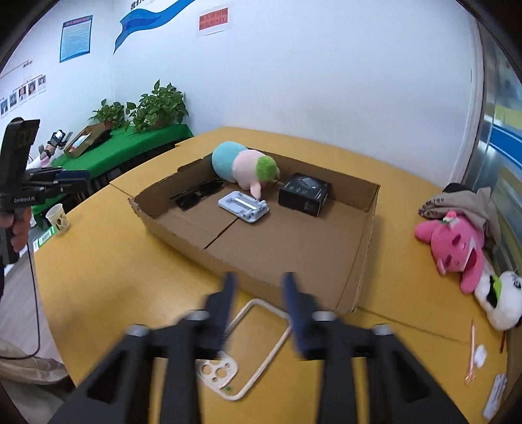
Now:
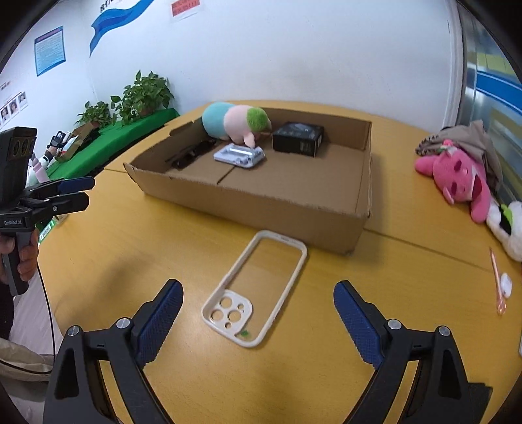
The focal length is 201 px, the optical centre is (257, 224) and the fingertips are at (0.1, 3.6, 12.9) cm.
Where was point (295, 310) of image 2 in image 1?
[275, 374]
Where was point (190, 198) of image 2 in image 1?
[190, 254]
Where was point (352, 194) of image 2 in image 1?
[344, 271]
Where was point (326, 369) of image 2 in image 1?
out of view
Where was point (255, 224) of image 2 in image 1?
[249, 291]
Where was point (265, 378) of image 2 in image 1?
out of view
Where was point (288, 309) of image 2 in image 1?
[268, 373]
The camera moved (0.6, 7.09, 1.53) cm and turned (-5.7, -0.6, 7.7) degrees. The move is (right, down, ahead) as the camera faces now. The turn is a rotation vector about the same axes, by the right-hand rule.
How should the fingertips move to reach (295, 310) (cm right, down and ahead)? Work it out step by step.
Same point in image 1: (275, 374)
Lens distortion: too large to triangulate
Estimated depth ≈ 20.2 cm
Right of the camera ≈ 4.1 cm
Down from the camera ≈ 9.3 cm
Offset = (right, down, depth) - fingertips = (4.1, 9.3, 20.2) - (0.1, 3.6, 12.9) = (4.0, 5.7, 7.3) cm
Between the fingers? no
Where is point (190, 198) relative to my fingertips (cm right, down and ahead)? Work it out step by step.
Same point in image 1: (190, 254)
Lens distortion: too large to triangulate
Estimated depth ≈ 29.7 cm
Right of the camera ≈ -10.5 cm
Down from the camera ≈ -4.1 cm
Offset = (right, down, depth) - fingertips = (-10.5, -4.1, 29.7) - (0.1, 3.6, 12.9) = (-10.6, -7.7, 16.8) cm
Between the fingers? no
